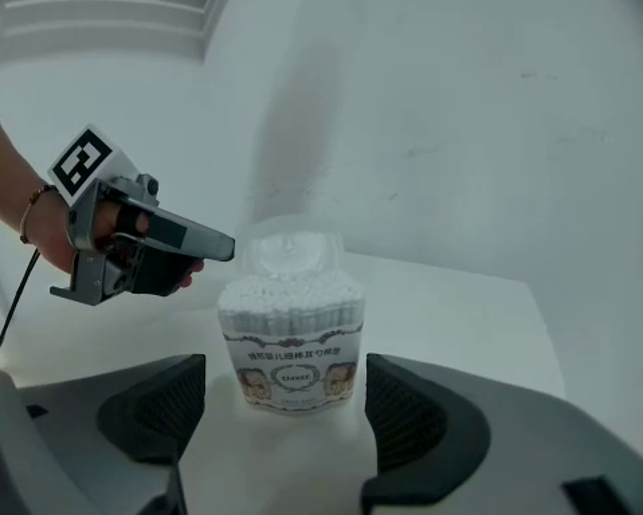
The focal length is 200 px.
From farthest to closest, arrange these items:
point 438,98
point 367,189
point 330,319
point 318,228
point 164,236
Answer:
point 318,228
point 367,189
point 438,98
point 164,236
point 330,319

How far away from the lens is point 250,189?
642 millimetres

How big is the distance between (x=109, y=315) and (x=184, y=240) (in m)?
0.227

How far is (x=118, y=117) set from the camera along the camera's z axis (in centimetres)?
43.5

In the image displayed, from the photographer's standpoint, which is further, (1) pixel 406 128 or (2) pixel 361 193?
(2) pixel 361 193

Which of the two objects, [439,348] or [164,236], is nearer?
[164,236]

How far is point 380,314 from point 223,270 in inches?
11.49

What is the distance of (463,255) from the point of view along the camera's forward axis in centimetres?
33.9

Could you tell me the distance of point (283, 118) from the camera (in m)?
0.483

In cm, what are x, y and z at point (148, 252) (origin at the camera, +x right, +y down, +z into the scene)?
(-15.7, -0.4, 14.6)

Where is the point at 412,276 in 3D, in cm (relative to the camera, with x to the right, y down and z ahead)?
(13.3, 2.8, 29.0)

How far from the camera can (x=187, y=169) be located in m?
0.700

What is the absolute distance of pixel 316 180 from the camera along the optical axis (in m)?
0.484

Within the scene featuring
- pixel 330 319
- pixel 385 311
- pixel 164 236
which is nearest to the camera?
pixel 330 319

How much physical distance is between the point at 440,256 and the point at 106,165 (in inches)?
19.00

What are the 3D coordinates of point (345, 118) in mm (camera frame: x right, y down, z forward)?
(61, -300, 395)

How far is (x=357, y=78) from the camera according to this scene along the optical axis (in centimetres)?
34.7

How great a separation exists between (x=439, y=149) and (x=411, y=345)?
12.93 inches

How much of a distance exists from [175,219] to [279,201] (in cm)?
45.8

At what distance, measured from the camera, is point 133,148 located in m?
0.513

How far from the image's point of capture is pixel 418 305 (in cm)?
22.7

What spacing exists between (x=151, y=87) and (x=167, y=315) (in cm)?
94.7

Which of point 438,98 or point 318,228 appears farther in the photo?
point 318,228
